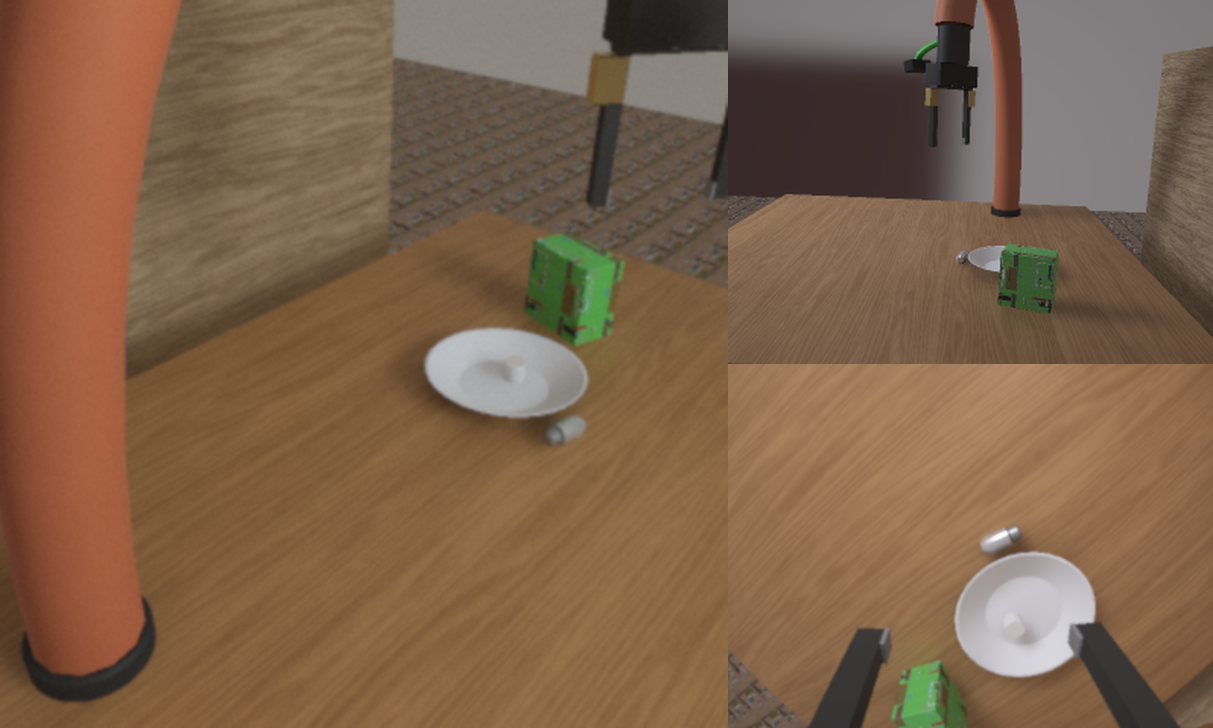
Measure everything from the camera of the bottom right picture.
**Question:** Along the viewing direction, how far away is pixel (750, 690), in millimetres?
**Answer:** The camera is 1621 mm from pixel (750, 690).

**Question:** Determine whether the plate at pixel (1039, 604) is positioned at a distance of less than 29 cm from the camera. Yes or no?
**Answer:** no

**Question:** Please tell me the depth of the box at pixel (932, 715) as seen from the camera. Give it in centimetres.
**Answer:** It's 37.0 cm away.

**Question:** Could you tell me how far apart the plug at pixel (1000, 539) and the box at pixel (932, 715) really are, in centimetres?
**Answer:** Around 21.0 cm, point to point.

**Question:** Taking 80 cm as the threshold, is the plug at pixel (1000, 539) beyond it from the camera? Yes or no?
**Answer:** no

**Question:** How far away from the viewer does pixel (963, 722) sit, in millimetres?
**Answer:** Its depth is about 444 mm.

